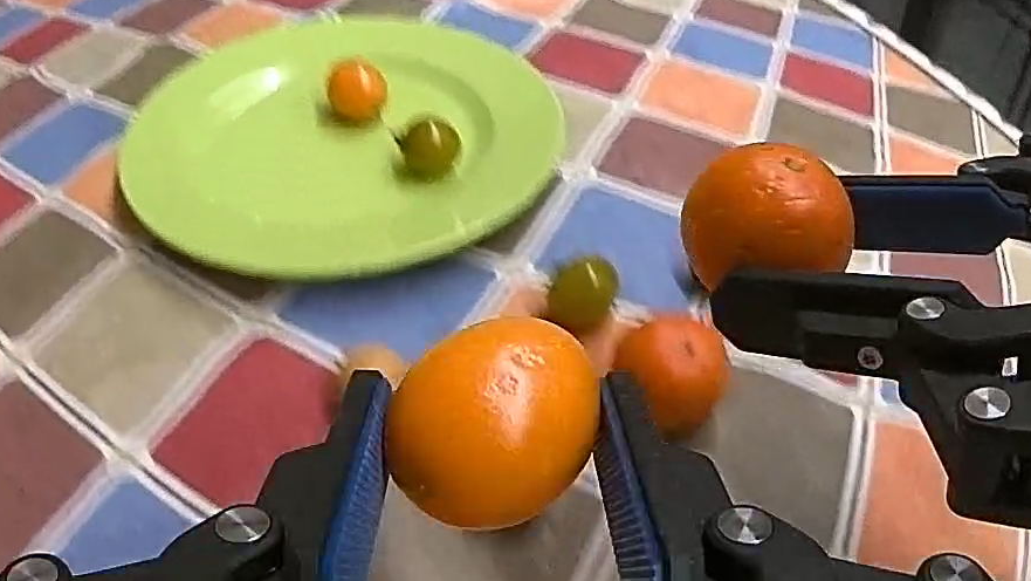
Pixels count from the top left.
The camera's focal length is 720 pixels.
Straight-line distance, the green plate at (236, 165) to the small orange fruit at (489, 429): 27.2 cm.
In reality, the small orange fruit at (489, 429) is 3.7 cm wide.
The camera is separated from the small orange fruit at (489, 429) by 10.2 cm.
